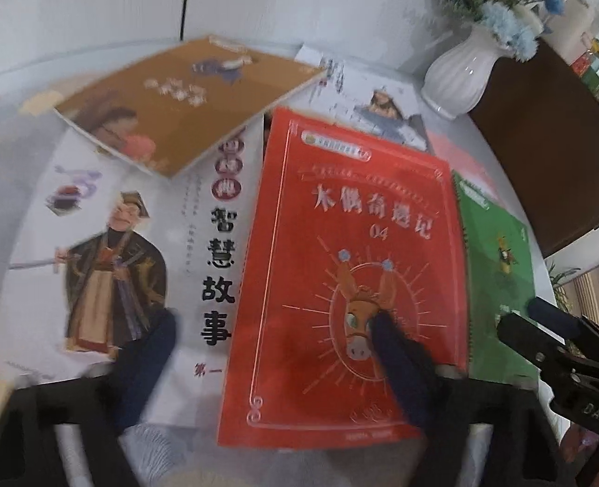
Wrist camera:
Using depth, how far is the white book at (126,260) from the brown book at (186,101)? Use a full sentence.
Answer: Measured in 3D, the distance from the white book at (126,260) to the brown book at (186,101) is 13.8 cm.
What is the depth value of the white vase at (456,73)? Use a full sentence.
Answer: Relative to the camera, the white vase at (456,73) sits at a depth of 32.3 cm.
Check: the red book at (349,278) nearer than 23 cm to camera? Yes or no?
Answer: yes
Where along the depth axis is the brown book at (186,101), counting from the camera? Use a full sentence.
Answer: The brown book at (186,101) is at a depth of 19.8 cm.
Distance between the white vase at (456,73) and the red book at (349,278) please
Use a full sentence.
Answer: distance from the white vase at (456,73) to the red book at (349,278) is roughly 37.1 cm
